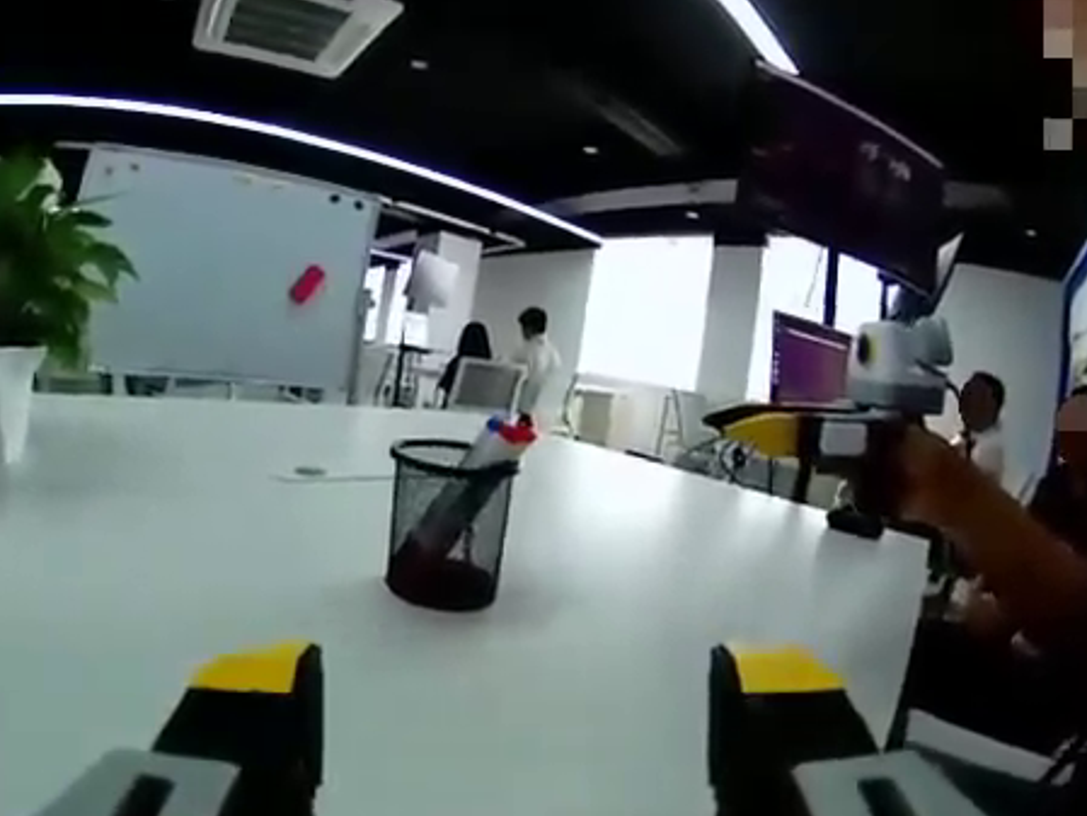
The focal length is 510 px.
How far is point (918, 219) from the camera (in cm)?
79.3
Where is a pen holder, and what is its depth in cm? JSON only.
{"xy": [451, 507], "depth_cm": 31.3}
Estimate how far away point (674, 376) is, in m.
4.813
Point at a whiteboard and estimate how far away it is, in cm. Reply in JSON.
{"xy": [219, 238], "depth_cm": 114.7}
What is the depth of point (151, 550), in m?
0.310
